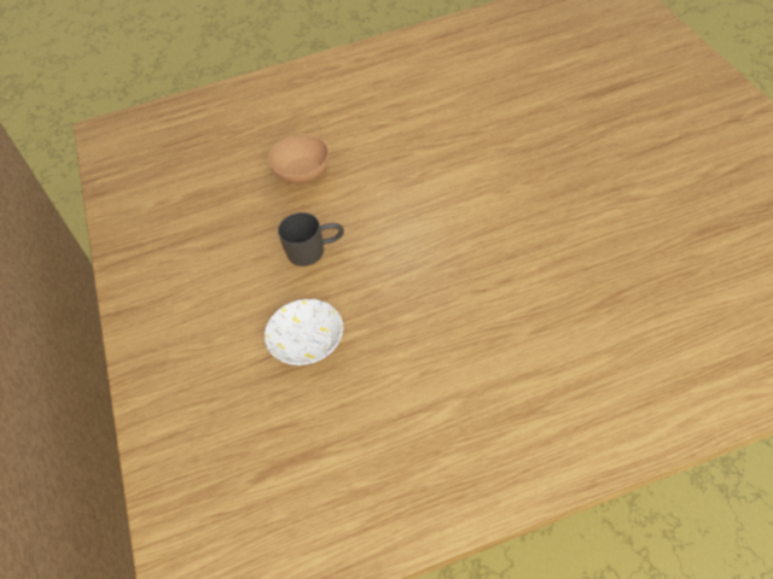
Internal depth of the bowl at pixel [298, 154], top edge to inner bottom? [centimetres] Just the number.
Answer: 3.8
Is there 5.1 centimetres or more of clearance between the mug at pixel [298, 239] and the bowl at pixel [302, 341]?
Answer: yes
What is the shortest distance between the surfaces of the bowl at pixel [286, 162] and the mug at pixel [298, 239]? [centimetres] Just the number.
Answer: 11.2
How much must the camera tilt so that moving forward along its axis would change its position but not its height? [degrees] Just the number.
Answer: 52
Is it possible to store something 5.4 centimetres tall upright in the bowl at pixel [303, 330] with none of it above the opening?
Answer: no
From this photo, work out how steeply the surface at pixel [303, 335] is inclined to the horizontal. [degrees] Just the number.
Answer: 0
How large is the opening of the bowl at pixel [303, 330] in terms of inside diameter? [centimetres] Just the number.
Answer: 11.7
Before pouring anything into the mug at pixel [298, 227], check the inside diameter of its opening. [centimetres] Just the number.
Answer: 6.8
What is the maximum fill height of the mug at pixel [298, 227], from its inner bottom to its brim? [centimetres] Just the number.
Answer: 5.9
